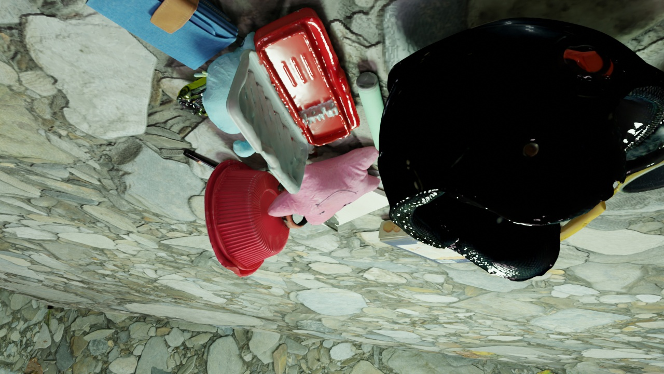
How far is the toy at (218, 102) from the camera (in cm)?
56.9
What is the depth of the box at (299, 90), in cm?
54.9
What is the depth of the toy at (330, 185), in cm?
74.6
